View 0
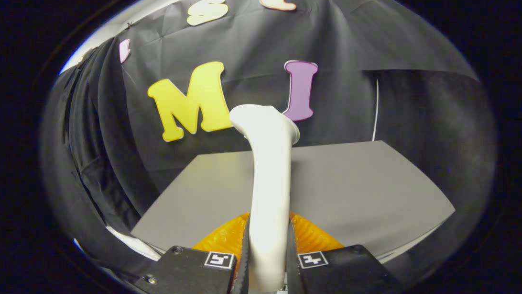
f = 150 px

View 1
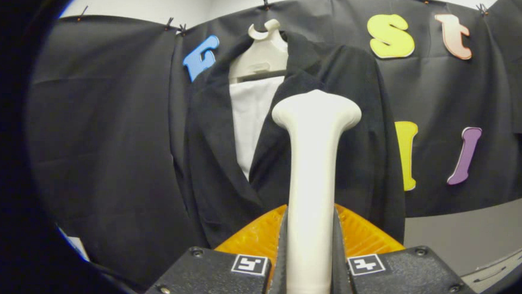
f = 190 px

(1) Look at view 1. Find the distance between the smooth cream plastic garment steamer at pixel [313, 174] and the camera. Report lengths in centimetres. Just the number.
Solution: 12.5
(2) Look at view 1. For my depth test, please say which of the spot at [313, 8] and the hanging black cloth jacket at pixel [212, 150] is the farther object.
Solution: spot at [313, 8]
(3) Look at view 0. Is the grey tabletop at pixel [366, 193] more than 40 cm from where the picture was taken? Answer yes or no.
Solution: no
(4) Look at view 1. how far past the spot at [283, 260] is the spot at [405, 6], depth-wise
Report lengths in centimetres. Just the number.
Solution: 34.6
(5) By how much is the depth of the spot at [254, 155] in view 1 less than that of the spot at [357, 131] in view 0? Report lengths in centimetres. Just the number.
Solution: 28.0
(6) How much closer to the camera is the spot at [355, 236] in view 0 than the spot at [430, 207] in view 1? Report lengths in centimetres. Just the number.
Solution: 42.1
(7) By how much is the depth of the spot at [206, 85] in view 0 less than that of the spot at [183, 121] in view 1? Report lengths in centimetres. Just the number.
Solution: 47.3
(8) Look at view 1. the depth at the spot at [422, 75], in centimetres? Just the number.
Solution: 48.0
